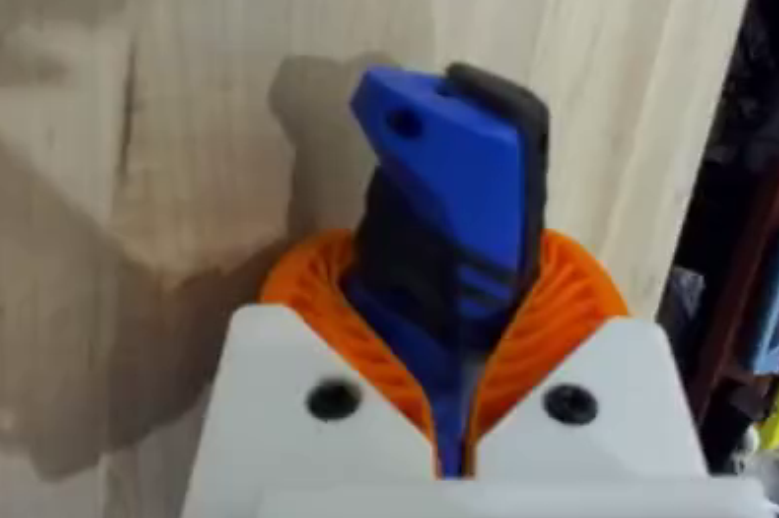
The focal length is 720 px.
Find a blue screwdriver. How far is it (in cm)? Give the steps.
Position in the image: (436, 162)
Edges: (354, 265), (536, 275)
Apparent size = √((536 - 354)² + (275 - 265)²) = 182 px
True size ≈ 4.3 cm
Depth = focal length · true size / apparent size = 720 · 4.3 / 182 = 17.0 cm
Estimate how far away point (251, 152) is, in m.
0.17
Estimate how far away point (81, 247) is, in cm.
14.9
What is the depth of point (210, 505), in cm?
11.3
